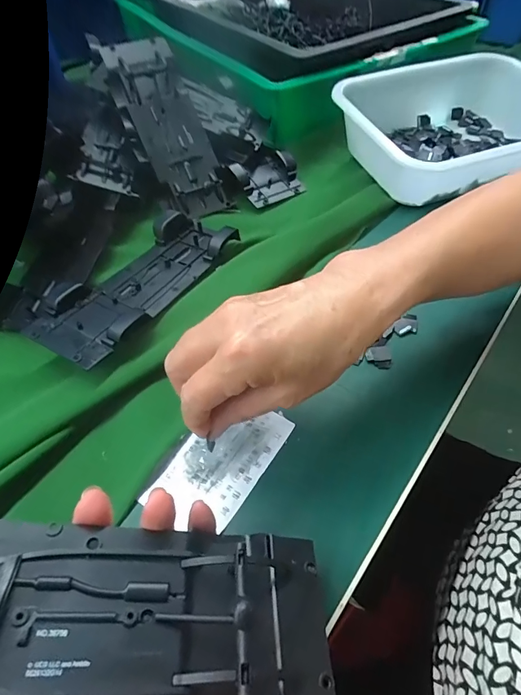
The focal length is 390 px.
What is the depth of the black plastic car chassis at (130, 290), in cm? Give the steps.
Edge pixels: (45, 348), (200, 223)
True span ≈ 17.0 cm
Span in the image = √((200 − 45)² + (348 − 223)²) = 199 px
Depth = focal length × true span / span in the image = 390 × 17.0 / 199 = 33.3 cm
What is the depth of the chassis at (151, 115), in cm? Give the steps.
Edge pixels: (125, 41), (200, 218)
True span ≈ 20.2 cm
Span in the image = √((200 − 125)² + (218 − 41)²) = 192 px
Depth = focal length × true span / span in the image = 390 × 20.2 / 192 = 41.0 cm
